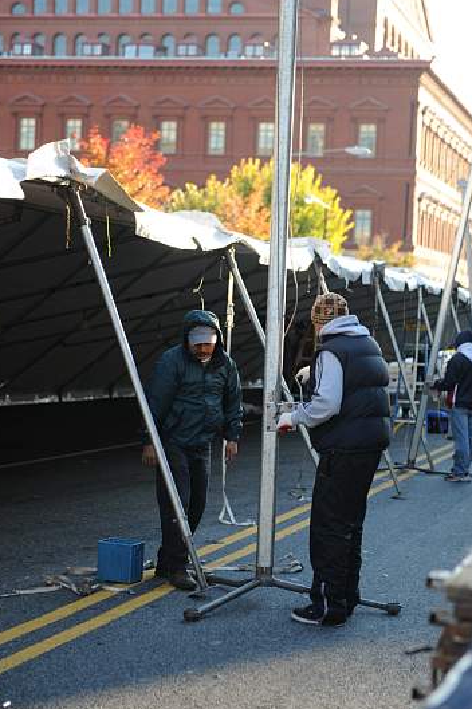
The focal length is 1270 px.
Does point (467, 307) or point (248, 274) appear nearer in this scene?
point (248, 274)

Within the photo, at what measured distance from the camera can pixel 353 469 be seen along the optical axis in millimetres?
7754

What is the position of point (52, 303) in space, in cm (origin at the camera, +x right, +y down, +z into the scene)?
(-229, -64, 1586)

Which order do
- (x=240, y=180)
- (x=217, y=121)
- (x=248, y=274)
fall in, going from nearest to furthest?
(x=248, y=274) → (x=240, y=180) → (x=217, y=121)

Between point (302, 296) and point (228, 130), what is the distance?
58834mm

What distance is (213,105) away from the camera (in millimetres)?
79617

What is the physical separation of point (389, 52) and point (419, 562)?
2861 inches

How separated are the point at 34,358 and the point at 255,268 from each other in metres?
3.51

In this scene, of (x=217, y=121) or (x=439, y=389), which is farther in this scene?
(x=217, y=121)

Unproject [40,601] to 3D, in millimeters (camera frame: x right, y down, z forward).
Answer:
(-1266, 1601, 8210)

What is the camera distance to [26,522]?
11.4 m

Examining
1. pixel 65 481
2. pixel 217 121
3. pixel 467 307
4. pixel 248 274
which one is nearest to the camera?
pixel 65 481

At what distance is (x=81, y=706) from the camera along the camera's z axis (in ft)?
19.6

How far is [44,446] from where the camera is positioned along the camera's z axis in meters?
17.9

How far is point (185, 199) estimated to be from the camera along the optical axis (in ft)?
218

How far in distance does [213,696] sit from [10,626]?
5.75 ft

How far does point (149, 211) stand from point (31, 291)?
417 centimetres

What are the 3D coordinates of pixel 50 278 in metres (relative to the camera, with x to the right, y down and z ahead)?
(-2.16, -0.89, 14.72)

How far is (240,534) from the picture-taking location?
11194 mm

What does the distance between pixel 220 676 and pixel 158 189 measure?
6462 centimetres

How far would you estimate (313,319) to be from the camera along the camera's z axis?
8120mm

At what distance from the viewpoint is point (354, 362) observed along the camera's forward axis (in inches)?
308

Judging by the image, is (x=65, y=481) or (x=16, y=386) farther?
(x=16, y=386)
